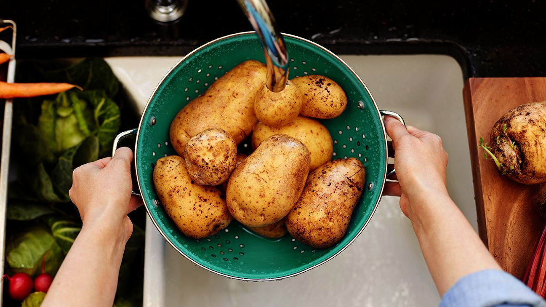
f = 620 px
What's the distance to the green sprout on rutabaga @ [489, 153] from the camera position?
0.656 m
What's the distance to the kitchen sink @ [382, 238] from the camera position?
0.839 m
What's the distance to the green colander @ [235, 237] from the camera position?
0.689 m
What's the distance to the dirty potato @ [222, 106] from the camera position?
0.669 m
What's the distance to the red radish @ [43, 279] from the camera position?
0.718 m
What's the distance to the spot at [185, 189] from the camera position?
0.639 m
